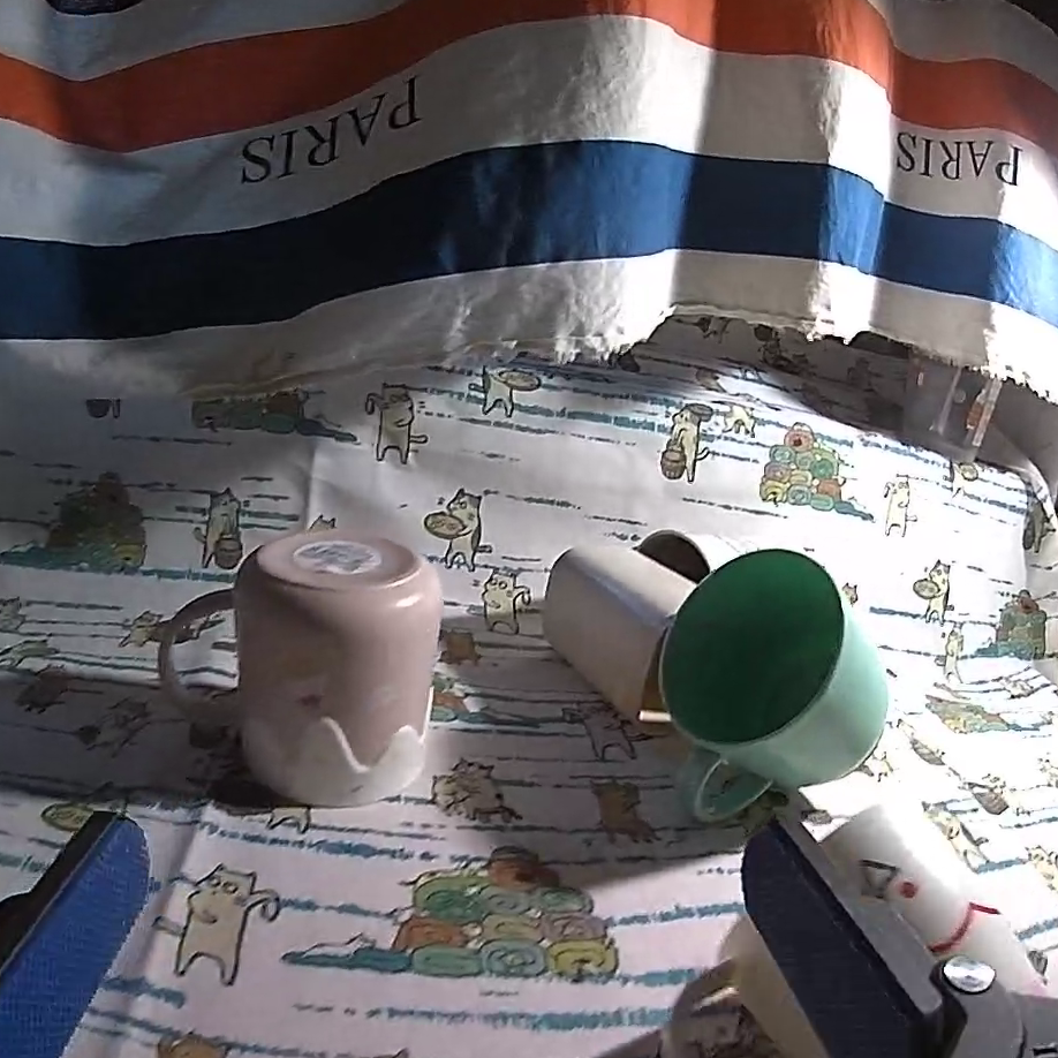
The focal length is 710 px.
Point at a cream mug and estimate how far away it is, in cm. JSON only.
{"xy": [612, 611], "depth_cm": 35.3}
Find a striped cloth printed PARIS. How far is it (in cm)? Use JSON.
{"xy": [330, 110], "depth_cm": 33.7}
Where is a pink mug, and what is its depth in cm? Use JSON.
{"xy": [335, 669], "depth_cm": 25.0}
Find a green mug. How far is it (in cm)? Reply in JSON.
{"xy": [773, 680], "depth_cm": 30.2}
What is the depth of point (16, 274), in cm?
32.2
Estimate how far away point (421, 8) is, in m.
0.297
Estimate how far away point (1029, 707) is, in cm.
41.3
